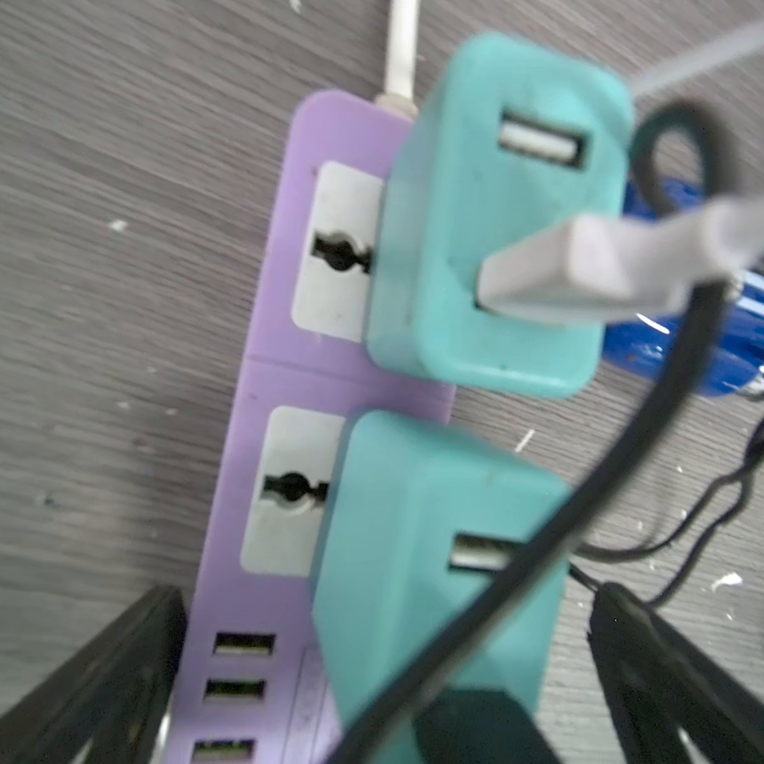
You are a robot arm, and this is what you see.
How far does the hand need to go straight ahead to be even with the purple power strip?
16 millimetres
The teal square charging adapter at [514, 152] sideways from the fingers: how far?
20 millimetres to the right
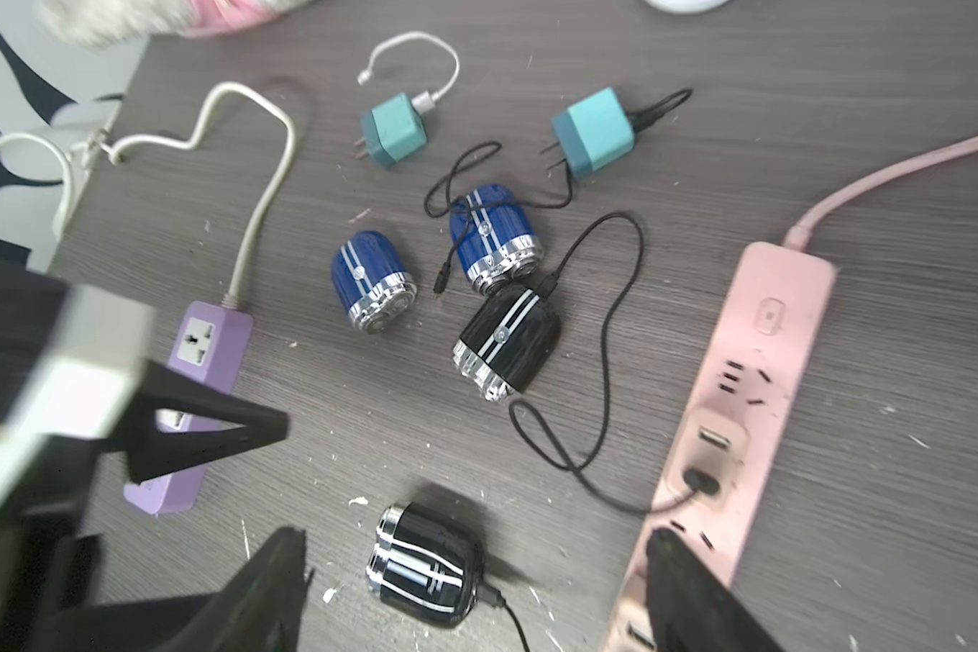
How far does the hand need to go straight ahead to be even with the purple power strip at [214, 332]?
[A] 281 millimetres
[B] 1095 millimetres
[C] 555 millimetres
[A]
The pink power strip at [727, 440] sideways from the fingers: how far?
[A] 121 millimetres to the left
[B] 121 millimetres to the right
[B]
